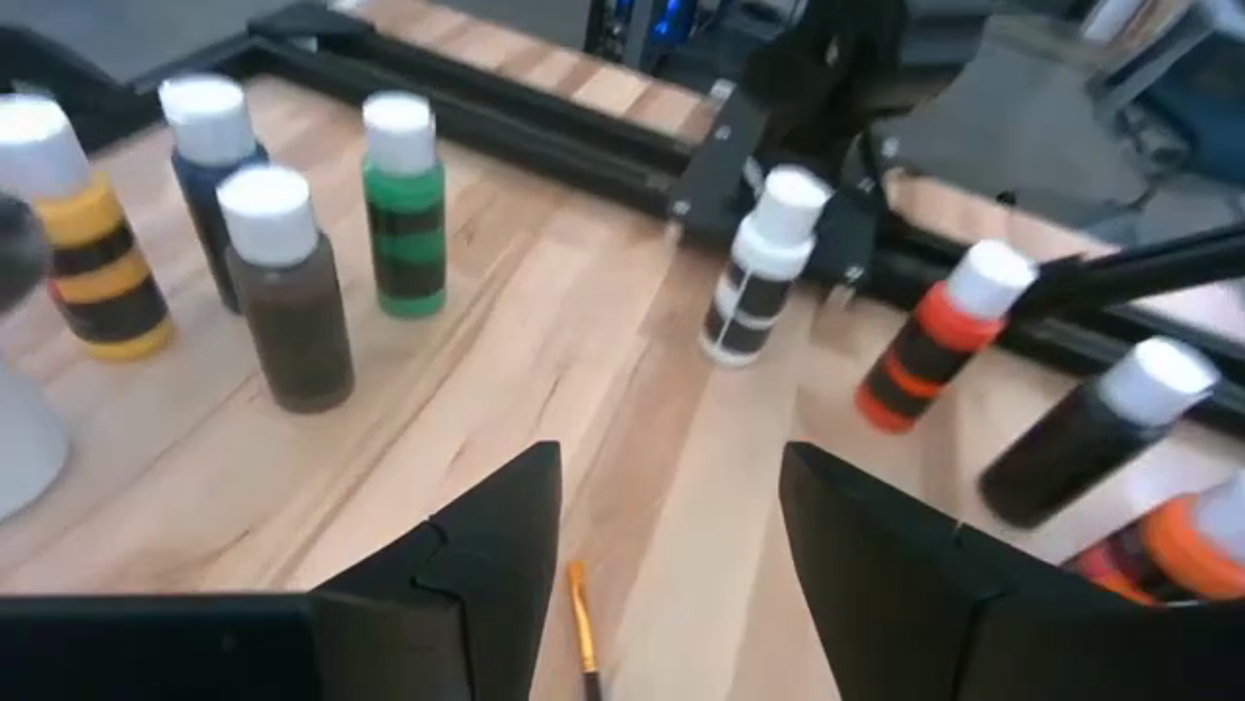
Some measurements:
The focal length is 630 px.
Which way across the photo must the bigger green bottle be dragged so that it reaches the white bottle cap at (45, 166)? Answer right or left. -> Left.
I need to know whether the bigger green bottle is narrow enough for fingers that open to 7 centimeters. Is it? (Y/N) -> Y.
